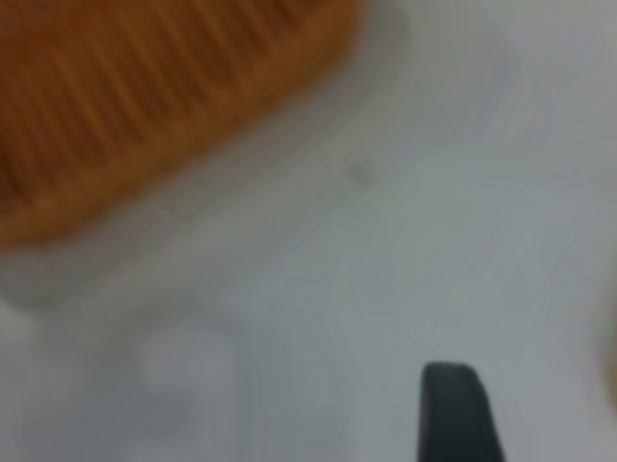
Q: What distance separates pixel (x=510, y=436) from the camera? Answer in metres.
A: 0.41
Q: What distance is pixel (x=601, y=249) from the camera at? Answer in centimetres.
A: 43
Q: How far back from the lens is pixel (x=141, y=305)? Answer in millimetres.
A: 481
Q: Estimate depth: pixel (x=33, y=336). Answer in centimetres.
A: 49
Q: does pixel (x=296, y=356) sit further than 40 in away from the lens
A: Nope
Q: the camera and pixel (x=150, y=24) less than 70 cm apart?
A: Yep
